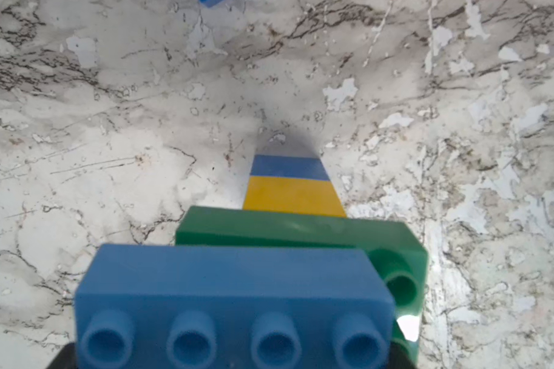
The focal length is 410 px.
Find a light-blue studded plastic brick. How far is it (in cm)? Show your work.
Location: (233, 340)
Edges: (77, 342), (387, 347)
Apparent span = sqrt((387 - 77)^2 + (347 - 342)^2) = 310 px
Actual span: about 5.9 cm
Distance = focal length * actual span / apparent span = 410 * 5.9 / 310 = 7.8 cm
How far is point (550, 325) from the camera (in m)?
0.192
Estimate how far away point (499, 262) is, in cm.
19.1
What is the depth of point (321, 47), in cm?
18.8
